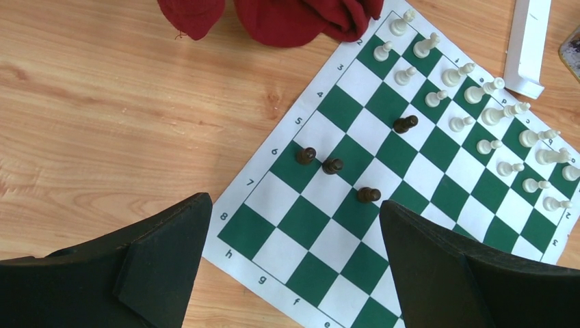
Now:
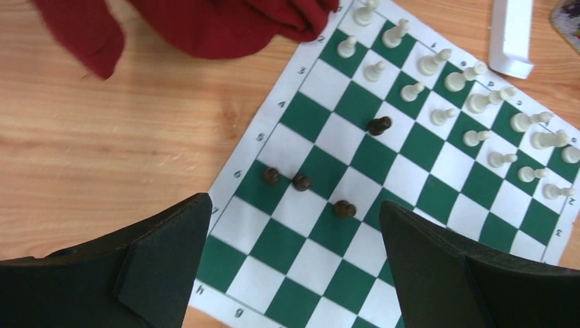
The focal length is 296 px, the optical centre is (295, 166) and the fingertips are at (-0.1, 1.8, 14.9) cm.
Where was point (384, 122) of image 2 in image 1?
[411, 120]
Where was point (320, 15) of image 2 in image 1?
[364, 19]
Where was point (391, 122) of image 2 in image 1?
[417, 121]
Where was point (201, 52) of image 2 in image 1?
[259, 36]
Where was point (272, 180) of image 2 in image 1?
[306, 160]
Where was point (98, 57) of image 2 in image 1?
[198, 19]
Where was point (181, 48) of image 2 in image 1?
[247, 29]
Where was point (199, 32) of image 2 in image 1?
[260, 17]
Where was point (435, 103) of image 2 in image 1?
[454, 111]
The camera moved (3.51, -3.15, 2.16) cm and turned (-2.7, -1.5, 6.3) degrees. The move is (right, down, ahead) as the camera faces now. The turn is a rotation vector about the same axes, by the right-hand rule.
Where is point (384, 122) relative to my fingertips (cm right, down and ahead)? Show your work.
Match in image 1: (411, 120)
Lens distortion: small
Corrected for the turn = (411, 120) rotated by (2.7, 1.5, -6.3) degrees = (415, 92)
Disparity in x = 415 - 384 = 31 px
Pixels from centre = 415 - 295 = 120 px
Depth = (focal length * move right - pixels from centre * move ahead) / disparity = (296 * 3.51 - 120 * 2.16) / 31 = (1038.96 - 259.2) / 31 = 779.76 / 31 = 25.2 cm
Right of the camera = (x - centre x) * depth / focal length = (384 - 295) * 25.2 / 296 = 7.6 cm
Down from the camera = (y - centre y) * depth / focal length = (122 - 166) * 25.2 / 296 = -3.7 cm
From the fingertips = (right, down, depth) - fingertips = (7.6, -3.7, 25.2) - (-0.1, 1.8, 14.9) = (7.7, -5.5, 10.3) cm
Would the fingertips close on that exact spot? no
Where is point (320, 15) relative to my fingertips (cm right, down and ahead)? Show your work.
Match in image 1: (364, 19)
Lens distortion: small
Corrected for the turn = (364, 19) rotated by (2.7, 1.5, -6.3) degrees = (356, -7)
Disparity in x = 356 - 320 = 36 px
Pixels from centre = 356 - 295 = 61 px
Depth = (focal length * move right - pixels from centre * move ahead) / disparity = (296 * 3.51 - 61 * 2.16) / 36 = (1038.96 - 131.76) / 36 = 907.2 / 36 = 25.2 cm
Right of the camera: about 2.2 cm
Down from the camera: about -13.0 cm
From the fingertips = (right, down, depth) - fingertips = (2.2, -13.0, 25.2) - (-0.1, 1.8, 14.9) = (2.3, -14.8, 10.3) cm
Would the fingertips close on that exact spot? no
